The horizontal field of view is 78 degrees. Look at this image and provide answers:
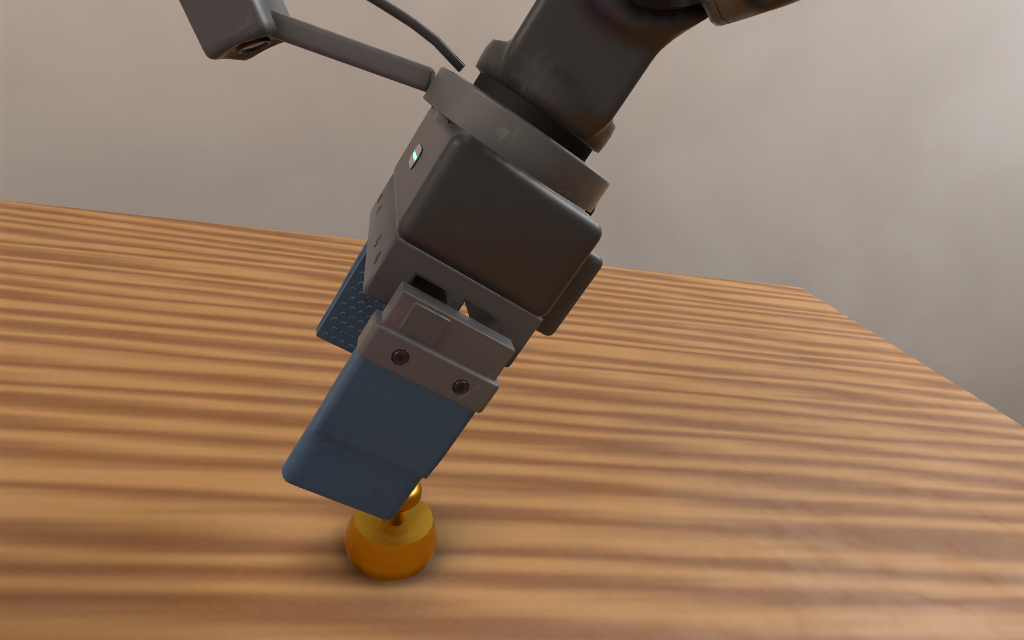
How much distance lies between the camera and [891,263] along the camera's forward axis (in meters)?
1.11

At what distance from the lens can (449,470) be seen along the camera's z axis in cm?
35.8

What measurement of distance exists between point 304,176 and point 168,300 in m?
0.43

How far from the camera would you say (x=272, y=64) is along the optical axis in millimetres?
818

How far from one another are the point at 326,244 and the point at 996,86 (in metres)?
1.07

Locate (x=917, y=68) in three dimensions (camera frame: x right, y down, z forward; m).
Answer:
(0.624, -0.387, 0.969)

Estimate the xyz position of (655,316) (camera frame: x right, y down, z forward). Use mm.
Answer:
(148, -4, 649)

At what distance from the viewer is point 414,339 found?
0.18 metres

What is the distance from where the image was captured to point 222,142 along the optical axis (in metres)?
0.85

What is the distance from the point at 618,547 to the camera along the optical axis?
1.059ft

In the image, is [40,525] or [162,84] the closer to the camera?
[40,525]

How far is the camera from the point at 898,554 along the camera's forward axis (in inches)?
14.01

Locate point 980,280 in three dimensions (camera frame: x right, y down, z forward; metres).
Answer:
(0.861, -0.073, 1.157)

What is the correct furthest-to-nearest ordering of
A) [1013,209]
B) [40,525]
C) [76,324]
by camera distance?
[1013,209]
[76,324]
[40,525]

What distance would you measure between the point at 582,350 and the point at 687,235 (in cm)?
55.3

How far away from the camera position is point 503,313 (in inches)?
7.57

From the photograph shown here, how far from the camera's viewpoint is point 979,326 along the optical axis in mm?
1201

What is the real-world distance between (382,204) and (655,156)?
791 mm

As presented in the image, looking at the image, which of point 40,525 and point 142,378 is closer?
point 40,525

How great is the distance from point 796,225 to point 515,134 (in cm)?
98.6

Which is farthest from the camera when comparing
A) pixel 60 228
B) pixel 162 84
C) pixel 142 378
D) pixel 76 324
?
pixel 162 84

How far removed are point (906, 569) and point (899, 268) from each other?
93.1 cm

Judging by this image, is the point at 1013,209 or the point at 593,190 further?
the point at 1013,209
